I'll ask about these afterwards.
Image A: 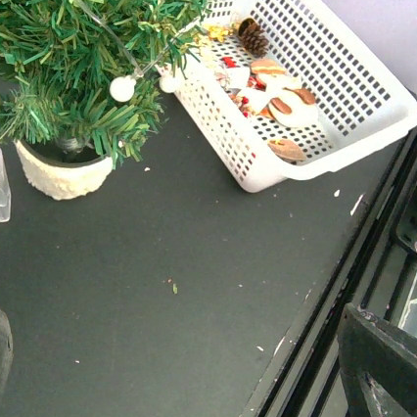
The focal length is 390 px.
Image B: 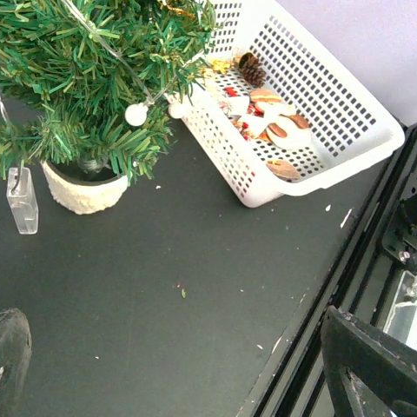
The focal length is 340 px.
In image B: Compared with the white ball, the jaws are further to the right in the image.
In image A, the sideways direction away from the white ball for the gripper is right.
